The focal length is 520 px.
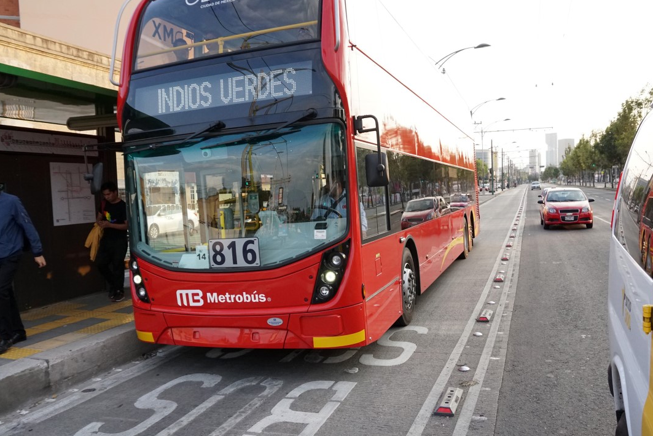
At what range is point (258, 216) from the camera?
16.1 ft

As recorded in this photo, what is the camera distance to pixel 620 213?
3309 mm

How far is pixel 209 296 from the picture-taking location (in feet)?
16.3

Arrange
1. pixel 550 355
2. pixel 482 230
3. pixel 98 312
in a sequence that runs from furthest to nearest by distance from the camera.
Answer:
pixel 482 230 > pixel 98 312 > pixel 550 355

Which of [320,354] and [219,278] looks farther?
[320,354]

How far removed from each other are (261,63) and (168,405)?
322 cm

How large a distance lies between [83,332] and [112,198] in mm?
2287

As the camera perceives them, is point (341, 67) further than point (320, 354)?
No

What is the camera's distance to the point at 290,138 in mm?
4848

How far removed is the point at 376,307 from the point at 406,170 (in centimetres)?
234

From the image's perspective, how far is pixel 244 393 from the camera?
4731 mm

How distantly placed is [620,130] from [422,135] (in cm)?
5411

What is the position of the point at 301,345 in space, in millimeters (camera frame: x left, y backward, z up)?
(231, -4778, -1174)

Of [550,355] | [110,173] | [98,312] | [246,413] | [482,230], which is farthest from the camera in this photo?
[482,230]

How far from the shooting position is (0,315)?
18.2 feet

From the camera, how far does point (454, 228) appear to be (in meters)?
10.8

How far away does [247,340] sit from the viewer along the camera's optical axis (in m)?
4.89

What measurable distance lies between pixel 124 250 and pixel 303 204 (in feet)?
13.8

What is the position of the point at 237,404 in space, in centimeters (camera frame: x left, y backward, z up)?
(77, -448, -161)

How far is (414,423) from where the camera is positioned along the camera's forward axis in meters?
3.93

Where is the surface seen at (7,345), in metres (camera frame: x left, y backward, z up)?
(3.40, -5.57, -1.35)

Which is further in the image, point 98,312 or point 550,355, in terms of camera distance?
point 98,312

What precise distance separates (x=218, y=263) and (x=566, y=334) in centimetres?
410
